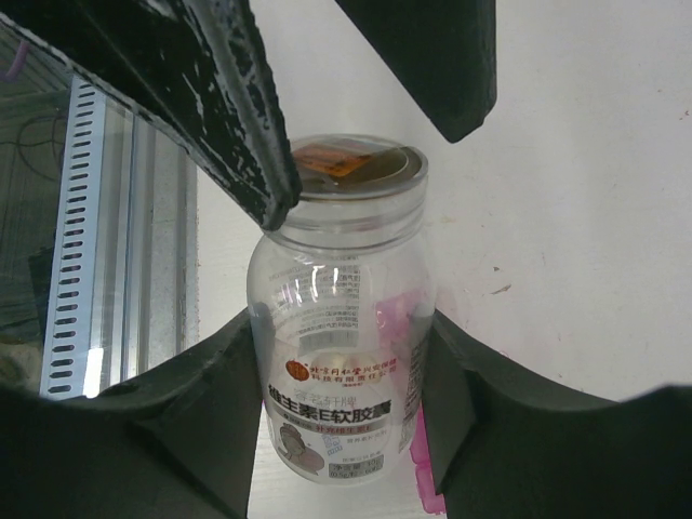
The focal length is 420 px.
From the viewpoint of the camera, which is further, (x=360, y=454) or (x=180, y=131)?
(x=360, y=454)

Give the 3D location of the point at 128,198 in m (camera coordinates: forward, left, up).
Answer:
(0.364, 0.191, 0.056)

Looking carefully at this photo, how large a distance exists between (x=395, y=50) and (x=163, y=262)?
11.30 inches

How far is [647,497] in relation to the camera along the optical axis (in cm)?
4.0

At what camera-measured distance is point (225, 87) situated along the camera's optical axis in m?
0.064

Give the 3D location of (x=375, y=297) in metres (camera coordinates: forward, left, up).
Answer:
(0.094, -0.006, -0.008)

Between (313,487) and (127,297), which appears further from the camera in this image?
(127,297)

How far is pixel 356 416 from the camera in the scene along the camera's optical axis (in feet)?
0.350

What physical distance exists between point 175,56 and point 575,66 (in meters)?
0.394

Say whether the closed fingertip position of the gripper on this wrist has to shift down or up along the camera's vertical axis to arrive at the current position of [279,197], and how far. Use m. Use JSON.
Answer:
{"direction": "up", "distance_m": 0.029}

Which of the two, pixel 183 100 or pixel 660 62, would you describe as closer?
pixel 183 100

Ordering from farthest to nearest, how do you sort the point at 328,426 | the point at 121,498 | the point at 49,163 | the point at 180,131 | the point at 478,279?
the point at 49,163, the point at 478,279, the point at 328,426, the point at 180,131, the point at 121,498

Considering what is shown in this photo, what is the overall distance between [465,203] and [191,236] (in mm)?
224

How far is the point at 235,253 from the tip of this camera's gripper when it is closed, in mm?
209

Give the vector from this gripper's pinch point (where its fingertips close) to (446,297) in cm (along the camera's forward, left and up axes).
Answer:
(16.3, -7.4, -0.9)

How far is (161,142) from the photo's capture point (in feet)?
1.241

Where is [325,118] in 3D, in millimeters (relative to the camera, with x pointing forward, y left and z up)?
(366, 19, 126)

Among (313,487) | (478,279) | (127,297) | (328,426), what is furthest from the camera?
(127,297)

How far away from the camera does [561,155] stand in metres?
0.338

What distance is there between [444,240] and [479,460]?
10.20 inches

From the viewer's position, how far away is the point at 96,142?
38.5cm

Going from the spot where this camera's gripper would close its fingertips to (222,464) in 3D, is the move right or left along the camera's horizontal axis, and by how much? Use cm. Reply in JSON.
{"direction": "left", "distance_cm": 2.6}

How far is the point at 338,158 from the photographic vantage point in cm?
9.2

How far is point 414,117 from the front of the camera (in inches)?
14.14

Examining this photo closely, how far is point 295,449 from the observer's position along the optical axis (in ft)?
0.379

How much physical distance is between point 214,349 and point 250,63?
0.216 feet

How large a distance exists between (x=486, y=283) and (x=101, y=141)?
1.187 ft
